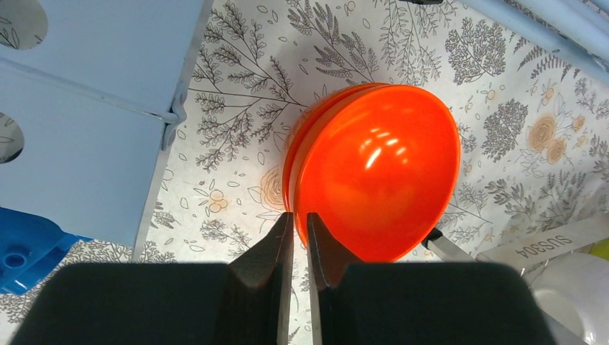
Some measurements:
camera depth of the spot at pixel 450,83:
26.2 centimetres
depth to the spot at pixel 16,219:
15.4 centimetres
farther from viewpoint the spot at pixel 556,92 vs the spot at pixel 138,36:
the spot at pixel 556,92
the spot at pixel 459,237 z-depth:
33.9 centimetres
